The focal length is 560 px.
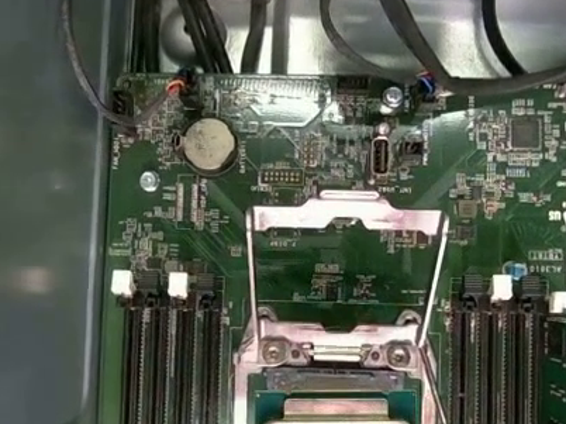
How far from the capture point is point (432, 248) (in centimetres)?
21.2

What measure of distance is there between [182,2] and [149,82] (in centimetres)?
4.1

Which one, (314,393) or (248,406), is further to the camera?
(248,406)

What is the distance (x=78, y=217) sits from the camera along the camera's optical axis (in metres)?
0.202

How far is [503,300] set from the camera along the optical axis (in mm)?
201

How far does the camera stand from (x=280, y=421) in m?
0.147

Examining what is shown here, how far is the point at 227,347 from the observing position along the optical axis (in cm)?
21.0

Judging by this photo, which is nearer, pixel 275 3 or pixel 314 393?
pixel 314 393

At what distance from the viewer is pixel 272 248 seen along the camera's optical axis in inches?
8.49

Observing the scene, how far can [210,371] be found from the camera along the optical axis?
0.208 m

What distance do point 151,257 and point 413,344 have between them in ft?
0.346

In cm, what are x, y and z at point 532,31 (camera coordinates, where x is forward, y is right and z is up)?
(23.4, 10.5, 7.5)

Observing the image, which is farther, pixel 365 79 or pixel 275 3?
pixel 275 3

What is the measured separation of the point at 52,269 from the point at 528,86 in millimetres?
184

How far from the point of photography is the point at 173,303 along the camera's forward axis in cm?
21.1

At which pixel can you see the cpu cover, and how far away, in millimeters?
(347, 213), 165 millimeters

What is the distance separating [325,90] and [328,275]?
7.3 cm

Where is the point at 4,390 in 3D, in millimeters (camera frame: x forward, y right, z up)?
(153, -77, -50)
